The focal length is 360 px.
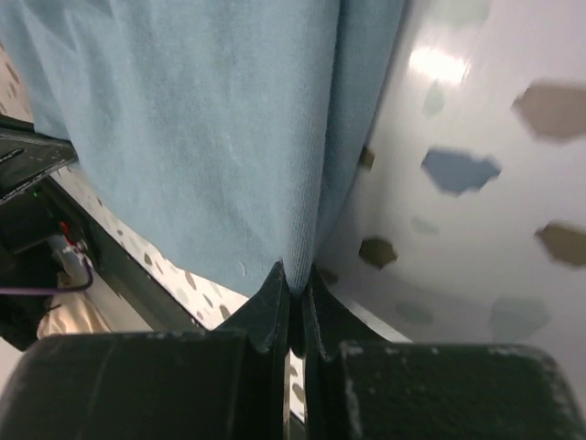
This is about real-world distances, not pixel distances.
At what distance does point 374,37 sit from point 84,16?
0.16m

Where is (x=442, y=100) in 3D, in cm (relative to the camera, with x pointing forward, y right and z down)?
(8.4, 3.3, -2.9)

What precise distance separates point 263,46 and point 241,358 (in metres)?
0.10

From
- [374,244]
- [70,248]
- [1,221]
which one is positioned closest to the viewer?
[374,244]

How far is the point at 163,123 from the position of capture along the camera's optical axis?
0.530ft

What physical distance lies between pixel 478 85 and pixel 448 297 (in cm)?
6.3

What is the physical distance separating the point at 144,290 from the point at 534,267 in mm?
348

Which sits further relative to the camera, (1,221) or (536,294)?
(1,221)

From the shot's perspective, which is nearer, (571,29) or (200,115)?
(571,29)

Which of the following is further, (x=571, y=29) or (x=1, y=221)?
(x=1, y=221)

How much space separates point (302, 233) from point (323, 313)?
3.0cm

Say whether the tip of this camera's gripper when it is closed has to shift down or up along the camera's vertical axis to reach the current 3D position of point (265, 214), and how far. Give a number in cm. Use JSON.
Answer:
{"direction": "up", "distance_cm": 2.3}

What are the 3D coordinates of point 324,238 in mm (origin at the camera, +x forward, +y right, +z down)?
(132, 9, 5)

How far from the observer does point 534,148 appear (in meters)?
0.08

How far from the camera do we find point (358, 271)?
133mm

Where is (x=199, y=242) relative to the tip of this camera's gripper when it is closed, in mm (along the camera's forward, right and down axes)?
(39, -52, -9)

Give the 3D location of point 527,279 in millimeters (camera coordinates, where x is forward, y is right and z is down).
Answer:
(91, 58, 14)

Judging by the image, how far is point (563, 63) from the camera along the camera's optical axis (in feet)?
0.22

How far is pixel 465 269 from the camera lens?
102mm

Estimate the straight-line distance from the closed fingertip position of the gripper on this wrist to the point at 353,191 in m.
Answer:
0.05

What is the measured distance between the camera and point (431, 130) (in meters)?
0.09

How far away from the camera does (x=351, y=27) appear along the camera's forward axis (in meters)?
0.09

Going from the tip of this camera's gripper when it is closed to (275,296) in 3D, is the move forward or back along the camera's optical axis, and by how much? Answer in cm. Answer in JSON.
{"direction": "back", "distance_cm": 4.7}

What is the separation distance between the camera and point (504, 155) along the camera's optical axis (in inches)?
3.17

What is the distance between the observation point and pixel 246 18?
0.351ft

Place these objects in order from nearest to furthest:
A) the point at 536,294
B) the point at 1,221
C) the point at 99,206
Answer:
the point at 536,294, the point at 99,206, the point at 1,221

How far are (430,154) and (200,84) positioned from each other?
90 mm
